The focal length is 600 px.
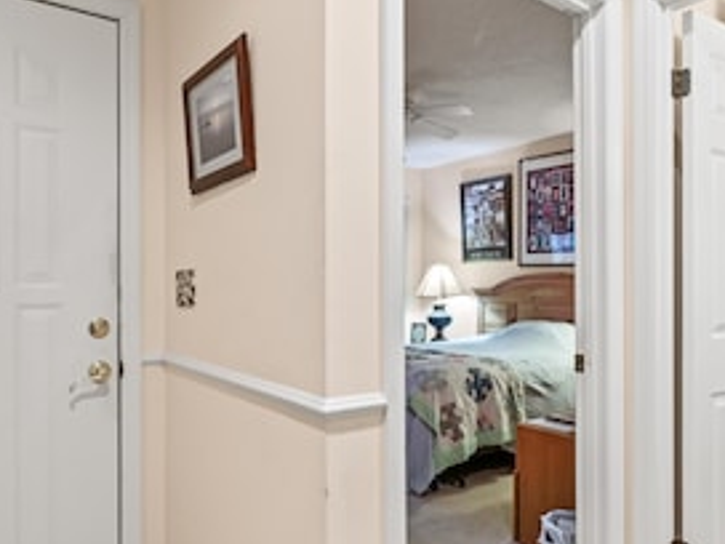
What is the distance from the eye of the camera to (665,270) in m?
1.78

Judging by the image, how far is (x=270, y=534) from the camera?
144cm

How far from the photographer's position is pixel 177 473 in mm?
1987

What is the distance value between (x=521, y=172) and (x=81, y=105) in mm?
3917

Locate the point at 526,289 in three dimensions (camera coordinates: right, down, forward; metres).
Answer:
(1.41, 0.15, 5.05)

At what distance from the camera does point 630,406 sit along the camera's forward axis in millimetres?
1813

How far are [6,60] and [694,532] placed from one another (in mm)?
2507

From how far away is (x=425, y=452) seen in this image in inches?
122

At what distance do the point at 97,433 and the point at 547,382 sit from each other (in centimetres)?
255

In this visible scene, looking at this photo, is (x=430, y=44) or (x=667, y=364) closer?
(x=667, y=364)

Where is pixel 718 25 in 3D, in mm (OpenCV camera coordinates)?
(1158, -797, 1893)

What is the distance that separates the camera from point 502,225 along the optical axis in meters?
5.33

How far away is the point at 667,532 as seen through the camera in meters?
1.82

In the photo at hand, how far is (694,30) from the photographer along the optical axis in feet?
5.98

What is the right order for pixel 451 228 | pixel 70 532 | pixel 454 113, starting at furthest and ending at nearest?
pixel 451 228
pixel 454 113
pixel 70 532

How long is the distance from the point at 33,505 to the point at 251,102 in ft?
4.51

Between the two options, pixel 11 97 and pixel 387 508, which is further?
pixel 11 97

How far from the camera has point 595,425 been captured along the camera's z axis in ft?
5.92

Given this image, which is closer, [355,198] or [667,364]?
[355,198]

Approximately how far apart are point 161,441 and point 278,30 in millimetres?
1412

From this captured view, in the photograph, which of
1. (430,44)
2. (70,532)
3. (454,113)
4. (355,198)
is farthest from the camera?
(454,113)

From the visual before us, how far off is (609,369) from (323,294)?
102 centimetres

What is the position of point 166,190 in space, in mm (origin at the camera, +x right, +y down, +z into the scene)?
(-652, -275, 2073)
